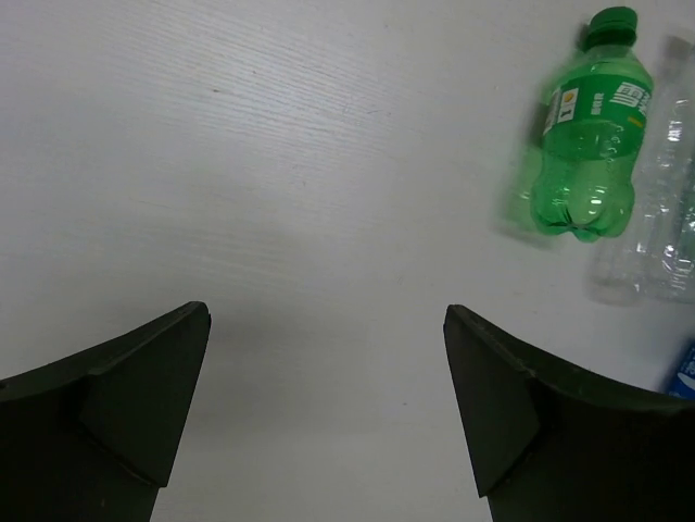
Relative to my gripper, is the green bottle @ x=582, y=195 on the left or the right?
right

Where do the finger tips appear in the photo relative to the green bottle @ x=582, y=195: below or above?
below

